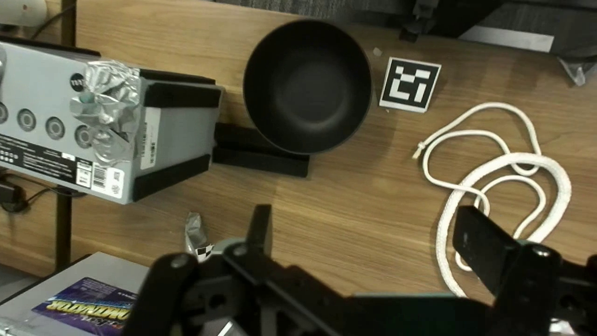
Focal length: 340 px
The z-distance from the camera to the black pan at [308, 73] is 48.8 centimeters.
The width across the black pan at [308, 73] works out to 16.9 centimeters.
